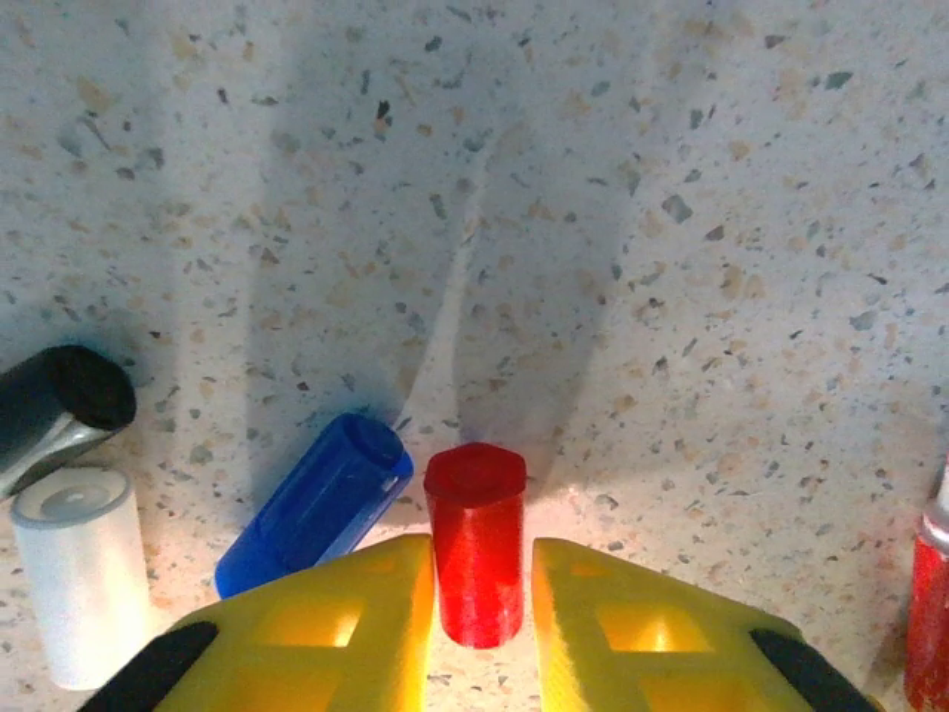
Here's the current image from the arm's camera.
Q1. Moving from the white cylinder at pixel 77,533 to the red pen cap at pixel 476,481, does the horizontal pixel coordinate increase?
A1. yes

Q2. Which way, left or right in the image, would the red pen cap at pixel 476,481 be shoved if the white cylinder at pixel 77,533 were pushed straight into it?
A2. right

